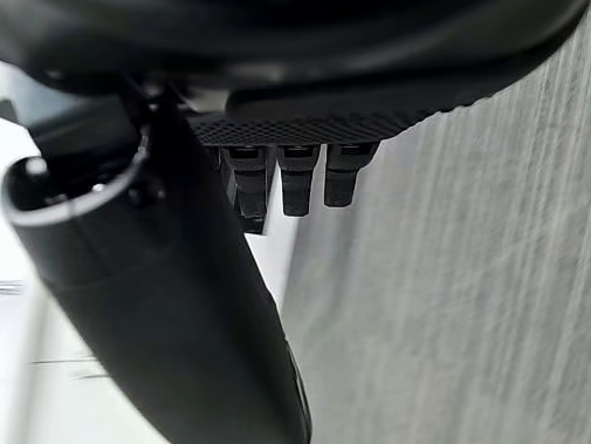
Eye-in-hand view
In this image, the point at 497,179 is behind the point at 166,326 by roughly 663 millimeters.
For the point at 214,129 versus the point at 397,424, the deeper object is the point at 397,424.
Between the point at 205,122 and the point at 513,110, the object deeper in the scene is the point at 513,110.
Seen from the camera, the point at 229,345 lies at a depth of 59 millimeters.
